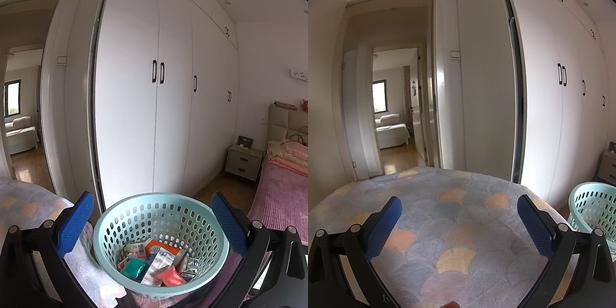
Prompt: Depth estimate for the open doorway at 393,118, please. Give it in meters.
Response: approximately 4.177 m

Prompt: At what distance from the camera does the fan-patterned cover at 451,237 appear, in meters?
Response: approximately 0.200 m

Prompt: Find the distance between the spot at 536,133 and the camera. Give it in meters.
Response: approximately 0.576 m

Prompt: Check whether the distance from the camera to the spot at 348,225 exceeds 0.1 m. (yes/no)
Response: yes

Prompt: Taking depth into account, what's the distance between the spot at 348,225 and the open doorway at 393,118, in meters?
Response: approximately 4.605 m

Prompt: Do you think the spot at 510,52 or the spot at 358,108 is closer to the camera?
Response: the spot at 510,52

